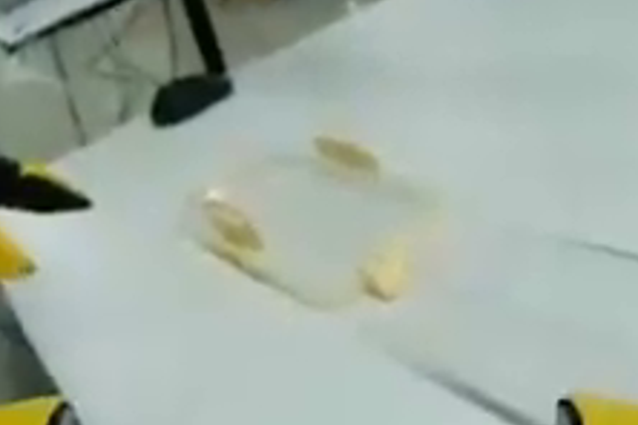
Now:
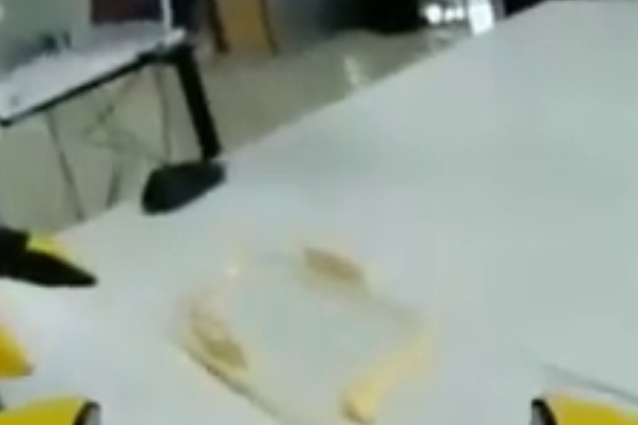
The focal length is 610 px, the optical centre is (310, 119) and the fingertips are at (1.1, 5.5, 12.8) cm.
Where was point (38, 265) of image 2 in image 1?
[37, 191]
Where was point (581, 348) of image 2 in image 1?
[598, 225]
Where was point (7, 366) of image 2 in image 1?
[11, 265]
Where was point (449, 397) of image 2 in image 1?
[469, 271]
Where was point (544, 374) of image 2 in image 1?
[562, 248]
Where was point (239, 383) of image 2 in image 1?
[256, 268]
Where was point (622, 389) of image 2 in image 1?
out of view
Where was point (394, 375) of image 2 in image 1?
[413, 253]
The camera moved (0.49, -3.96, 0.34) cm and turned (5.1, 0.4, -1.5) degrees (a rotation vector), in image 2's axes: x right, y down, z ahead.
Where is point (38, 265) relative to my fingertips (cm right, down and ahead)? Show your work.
In image 1: (37, 191)
Lens distortion: too large to triangulate
Depth by eye ≈ 32.9 cm
Right of the camera ≈ -16.1 cm
Down from the camera ≈ 8.7 cm
Offset = (right, down, depth) - fingertips = (-16.1, 8.7, 32.9) - (1.1, 5.5, 12.8) = (-17.2, 3.2, 20.1) cm
Would the fingertips close on that exact spot? no
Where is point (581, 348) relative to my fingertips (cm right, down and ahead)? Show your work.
In image 1: (598, 225)
Lens distortion: too large to triangulate
Depth by eye ≈ 29.3 cm
Right of the camera ≈ 14.9 cm
Down from the camera ≈ 12.6 cm
Offset = (right, down, depth) - fingertips = (14.9, 12.6, 29.3) - (1.1, 5.5, 12.8) = (13.8, 7.1, 16.5) cm
Would the fingertips close on that exact spot? no
